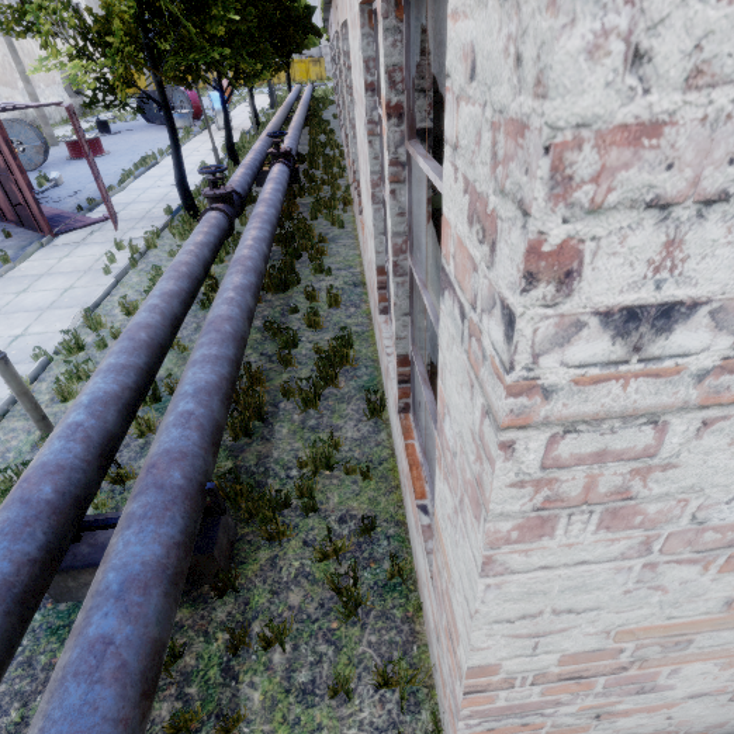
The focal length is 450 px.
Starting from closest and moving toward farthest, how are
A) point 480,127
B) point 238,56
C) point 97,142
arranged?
1. point 480,127
2. point 238,56
3. point 97,142

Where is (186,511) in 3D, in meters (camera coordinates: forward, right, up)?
(3.55, -1.41, -1.13)

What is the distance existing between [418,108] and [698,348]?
2489 millimetres

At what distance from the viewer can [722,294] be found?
0.92m

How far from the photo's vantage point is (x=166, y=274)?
23.3 ft

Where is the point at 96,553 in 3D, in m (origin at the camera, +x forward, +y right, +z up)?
(4.04, -2.39, -1.66)

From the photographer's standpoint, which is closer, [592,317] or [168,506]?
[592,317]

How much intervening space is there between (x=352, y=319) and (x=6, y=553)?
5841mm

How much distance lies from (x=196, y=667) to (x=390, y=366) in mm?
3244

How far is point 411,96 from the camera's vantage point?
2.79m

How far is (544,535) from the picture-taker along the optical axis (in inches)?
54.5

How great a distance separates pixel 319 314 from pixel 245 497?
4222 mm

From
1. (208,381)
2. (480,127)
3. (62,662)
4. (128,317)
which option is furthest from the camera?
(128,317)

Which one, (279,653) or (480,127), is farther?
(279,653)

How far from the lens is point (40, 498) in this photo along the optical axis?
3628 millimetres

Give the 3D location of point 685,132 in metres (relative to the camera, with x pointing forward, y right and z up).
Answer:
(0.74, 0.53, 0.39)

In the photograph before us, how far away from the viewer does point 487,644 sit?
1.81 m

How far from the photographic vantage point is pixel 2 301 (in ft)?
32.3

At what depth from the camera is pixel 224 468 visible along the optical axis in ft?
17.8

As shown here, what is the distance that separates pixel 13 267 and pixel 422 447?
474 inches

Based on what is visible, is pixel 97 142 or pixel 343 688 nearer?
pixel 343 688

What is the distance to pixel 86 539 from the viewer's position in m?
4.16

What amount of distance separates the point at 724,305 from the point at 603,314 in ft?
0.88
